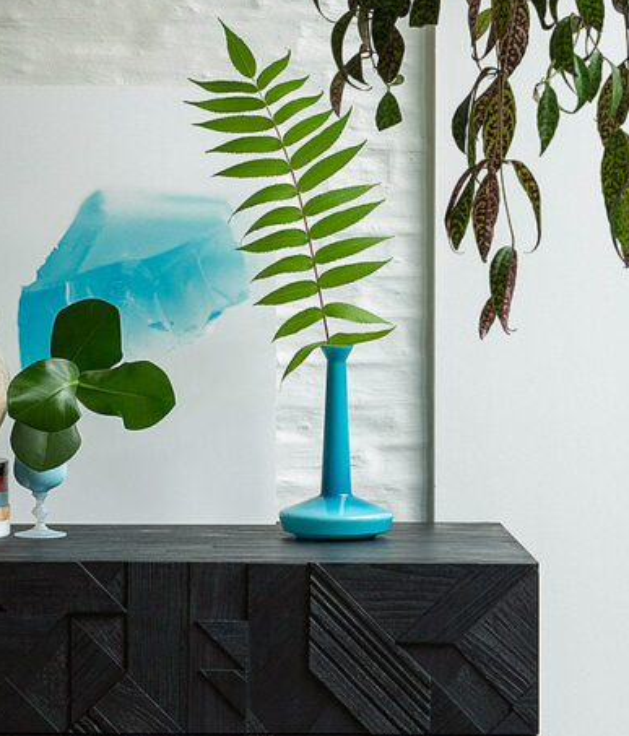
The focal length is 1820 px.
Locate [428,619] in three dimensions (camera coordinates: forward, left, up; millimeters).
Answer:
(2565, -162, -358)

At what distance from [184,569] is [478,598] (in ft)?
1.38

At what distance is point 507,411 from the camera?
3.13m

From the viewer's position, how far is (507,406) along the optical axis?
10.3 ft

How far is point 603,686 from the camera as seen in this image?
3.13m

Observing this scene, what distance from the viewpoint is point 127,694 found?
101 inches

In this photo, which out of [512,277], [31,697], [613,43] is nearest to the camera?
[512,277]

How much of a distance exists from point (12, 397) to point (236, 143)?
53cm

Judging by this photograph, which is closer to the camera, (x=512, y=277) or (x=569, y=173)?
(x=512, y=277)

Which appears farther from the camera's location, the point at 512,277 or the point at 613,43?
the point at 613,43

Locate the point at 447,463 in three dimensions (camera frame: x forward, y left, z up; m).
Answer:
(3.12, -0.23, -0.16)

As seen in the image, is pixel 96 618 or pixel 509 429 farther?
pixel 509 429

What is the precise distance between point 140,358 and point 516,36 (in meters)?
1.57

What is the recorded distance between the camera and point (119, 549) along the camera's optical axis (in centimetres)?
269

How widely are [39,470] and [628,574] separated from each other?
104 centimetres

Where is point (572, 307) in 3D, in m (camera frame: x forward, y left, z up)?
(3.14, -0.44, 0.10)

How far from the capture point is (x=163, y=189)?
122 inches

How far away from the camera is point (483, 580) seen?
8.43ft

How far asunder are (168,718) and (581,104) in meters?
1.20

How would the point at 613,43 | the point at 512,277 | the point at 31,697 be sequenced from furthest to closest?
the point at 613,43 → the point at 31,697 → the point at 512,277

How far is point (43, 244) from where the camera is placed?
3.09 meters

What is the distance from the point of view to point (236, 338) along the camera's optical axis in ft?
10.2

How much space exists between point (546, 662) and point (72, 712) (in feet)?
3.10
